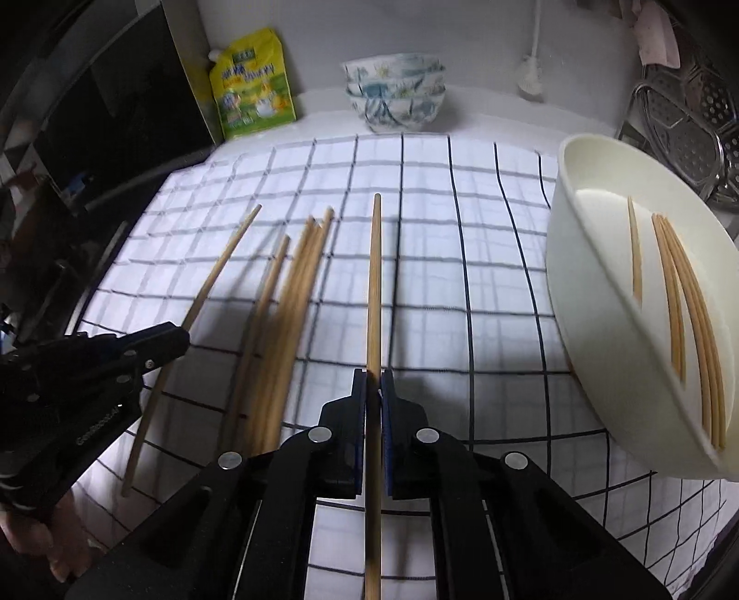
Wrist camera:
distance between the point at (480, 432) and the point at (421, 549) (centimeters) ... 7
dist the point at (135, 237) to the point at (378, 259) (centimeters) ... 31
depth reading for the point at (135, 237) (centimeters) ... 24
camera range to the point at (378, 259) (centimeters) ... 16
